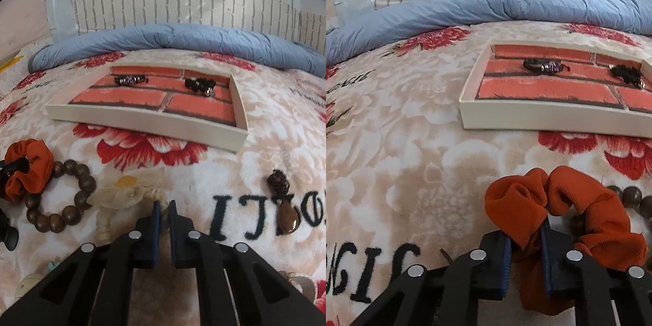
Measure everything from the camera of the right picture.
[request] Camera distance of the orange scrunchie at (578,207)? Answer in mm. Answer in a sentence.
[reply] From the lens, the orange scrunchie at (578,207) is about 103 mm away.
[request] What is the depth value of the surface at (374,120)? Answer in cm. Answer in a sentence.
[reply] The surface at (374,120) is at a depth of 25.7 cm.
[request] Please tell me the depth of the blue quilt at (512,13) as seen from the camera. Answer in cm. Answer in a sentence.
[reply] Looking through the camera, the blue quilt at (512,13) is about 61.3 cm away.
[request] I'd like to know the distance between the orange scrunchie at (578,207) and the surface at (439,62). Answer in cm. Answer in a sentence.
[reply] The direct distance between the orange scrunchie at (578,207) and the surface at (439,62) works out to 38.7 cm.
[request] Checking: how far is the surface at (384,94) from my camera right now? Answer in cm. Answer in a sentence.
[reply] Looking through the camera, the surface at (384,94) is about 31.1 cm away.
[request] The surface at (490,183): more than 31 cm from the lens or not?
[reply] no
